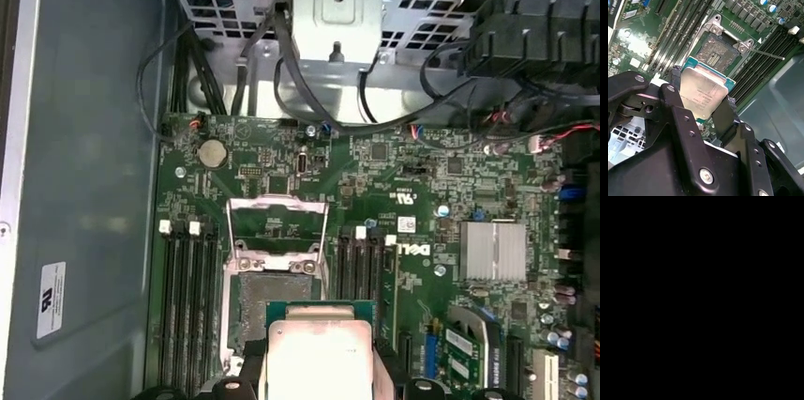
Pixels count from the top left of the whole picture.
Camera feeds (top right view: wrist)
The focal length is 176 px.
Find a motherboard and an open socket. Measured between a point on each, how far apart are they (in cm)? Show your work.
Motherboard: at (636, 48), depth ≈ 25.1 cm
Open socket: at (719, 48), depth ≈ 24.1 cm
Difference in the image plane ≈ 11.7 cm
Depth difference = 25.1 − 24.1 = 1.0 cm
Total distance = √(difference in the image plane² + depth difference²) = √(11.7² + 1.0²) = 11.7 cm
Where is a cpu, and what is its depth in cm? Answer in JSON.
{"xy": [703, 93], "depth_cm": 14.7}
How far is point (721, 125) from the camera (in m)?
0.139
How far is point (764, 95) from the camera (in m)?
0.262
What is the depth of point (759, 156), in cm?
8.9
